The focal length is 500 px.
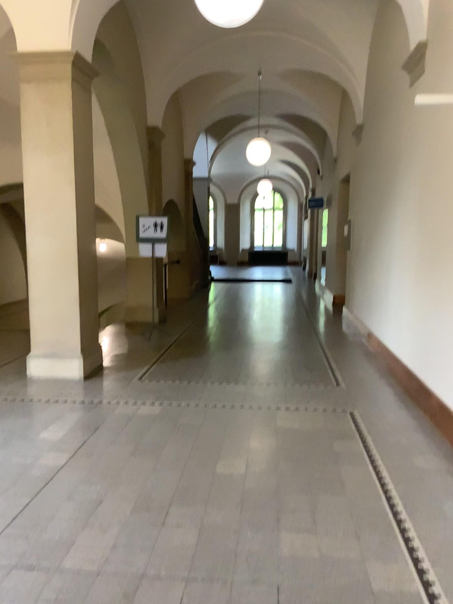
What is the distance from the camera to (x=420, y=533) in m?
2.69

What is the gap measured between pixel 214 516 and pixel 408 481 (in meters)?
1.33

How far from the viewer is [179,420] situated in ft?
14.4

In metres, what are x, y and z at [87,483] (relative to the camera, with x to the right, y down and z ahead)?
(-0.88, 1.20, 3.20)

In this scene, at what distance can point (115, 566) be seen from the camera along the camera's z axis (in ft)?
7.81

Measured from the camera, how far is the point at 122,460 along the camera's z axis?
355 cm

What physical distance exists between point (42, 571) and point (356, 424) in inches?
109

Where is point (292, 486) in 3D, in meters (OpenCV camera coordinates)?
(0.43, 1.22, 3.20)

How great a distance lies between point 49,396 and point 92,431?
1.05 meters

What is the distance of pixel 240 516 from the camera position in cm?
283

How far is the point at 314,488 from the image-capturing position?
3.18 meters

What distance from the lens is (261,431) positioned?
412 centimetres

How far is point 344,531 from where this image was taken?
2.70 meters

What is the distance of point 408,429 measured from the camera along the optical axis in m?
4.15

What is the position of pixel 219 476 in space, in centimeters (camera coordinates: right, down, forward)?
(-4, 120, 332)
